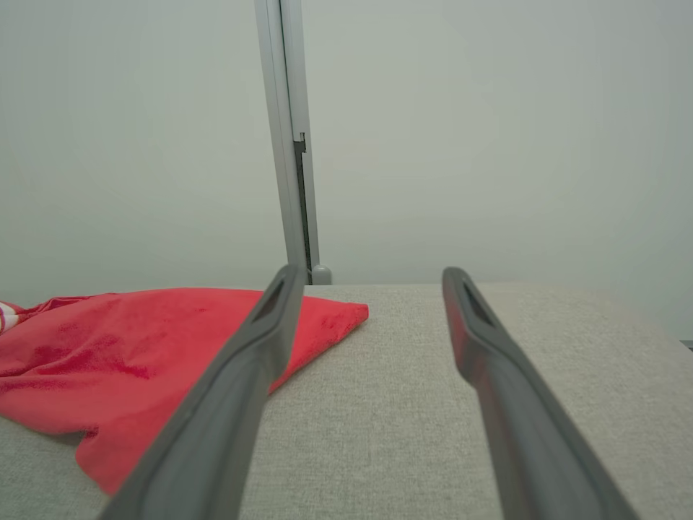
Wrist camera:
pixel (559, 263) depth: 67.3 cm.
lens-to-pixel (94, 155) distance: 67.0 cm.
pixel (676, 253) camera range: 63.2 cm.
